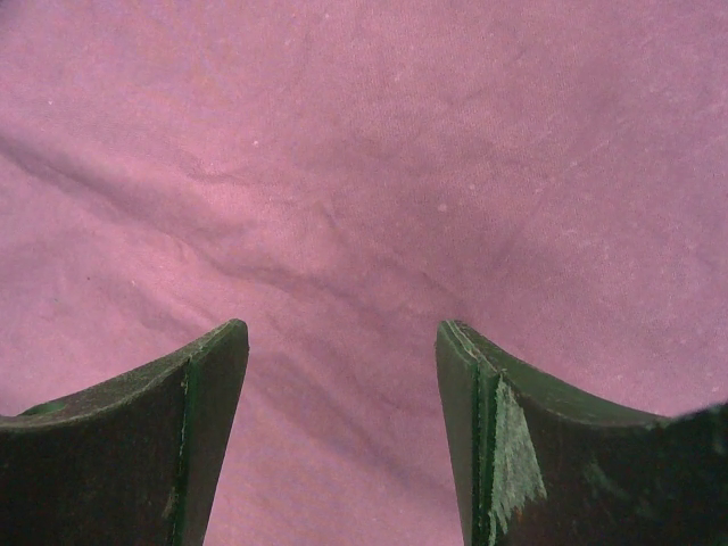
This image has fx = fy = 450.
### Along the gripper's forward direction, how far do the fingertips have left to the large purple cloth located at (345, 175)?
0.093 metres.

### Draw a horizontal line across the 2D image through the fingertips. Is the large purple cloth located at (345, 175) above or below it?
Above.

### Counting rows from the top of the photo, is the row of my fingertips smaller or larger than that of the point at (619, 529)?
Smaller.

